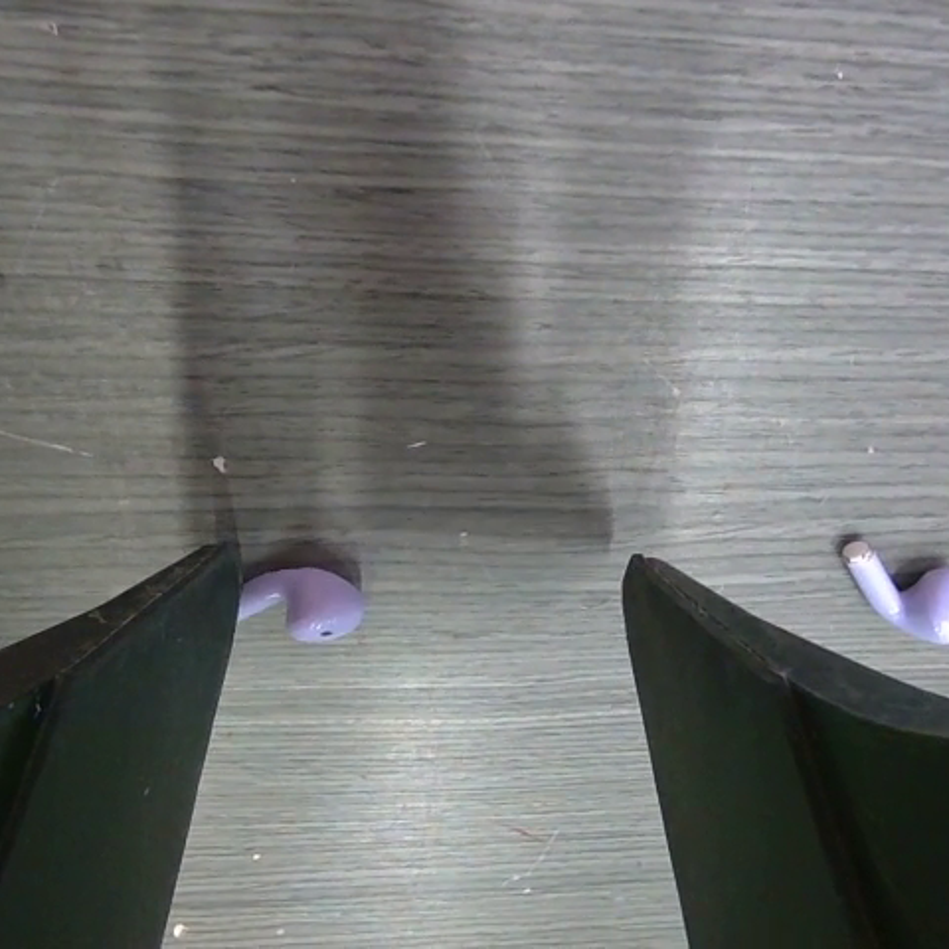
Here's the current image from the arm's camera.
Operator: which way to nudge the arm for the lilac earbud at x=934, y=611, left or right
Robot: Right
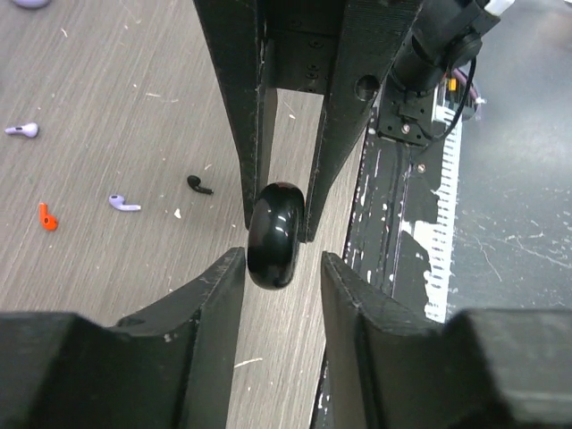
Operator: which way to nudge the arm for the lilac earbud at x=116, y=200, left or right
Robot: Left
